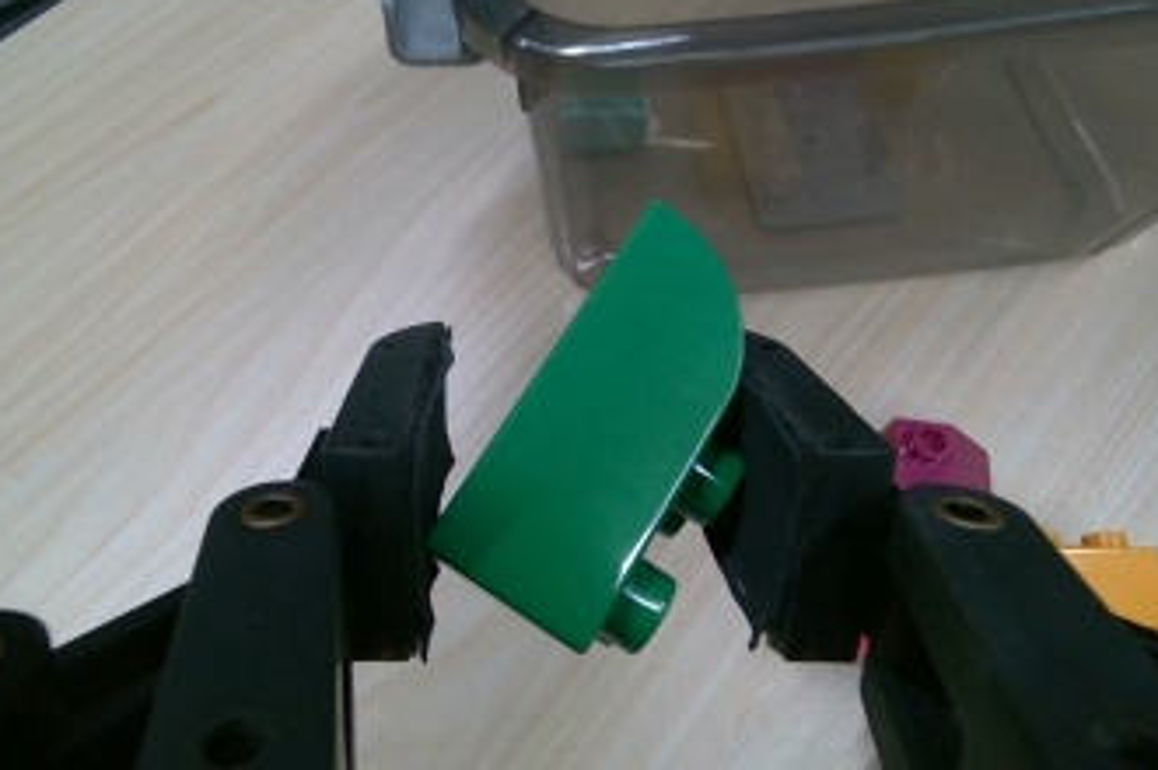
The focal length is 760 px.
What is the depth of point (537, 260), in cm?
27.6
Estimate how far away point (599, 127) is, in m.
0.17
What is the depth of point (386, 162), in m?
0.30
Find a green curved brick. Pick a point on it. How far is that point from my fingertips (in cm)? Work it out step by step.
Where the fingertips would meet: pixel (571, 401), depth: about 11.4 cm
Green curved brick: pixel (606, 432), depth: about 8.8 cm
Ahead = object depth - fingertip depth = 8.8 - 11.4 = -2.6 cm
Right of the fingertips: about 0.2 cm
Down from the fingertips: about 0.2 cm
Straight-line distance = sqrt(ahead^2 + right^2 + down^2) = sqrt((-2.6)^2 + 0.2^2 + 0.2^2) = 2.6 cm
